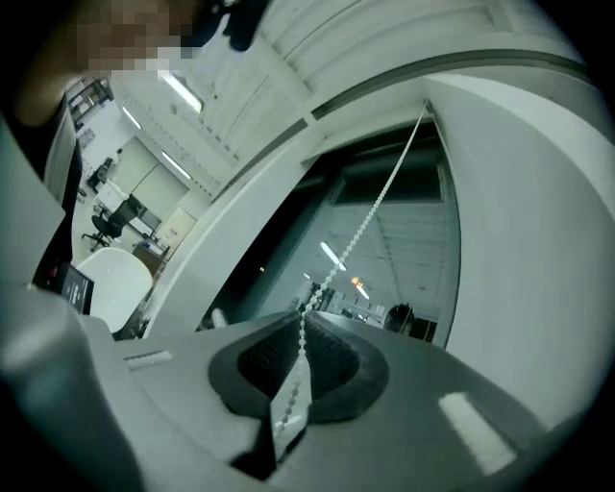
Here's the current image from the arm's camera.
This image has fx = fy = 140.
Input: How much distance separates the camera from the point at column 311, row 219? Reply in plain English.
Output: About 919 mm.
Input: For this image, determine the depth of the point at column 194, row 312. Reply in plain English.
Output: The point at column 194, row 312 sits about 492 mm away.
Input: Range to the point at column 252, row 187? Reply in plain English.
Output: Approximately 638 mm.
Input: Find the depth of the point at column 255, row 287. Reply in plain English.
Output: I'd say 802 mm.
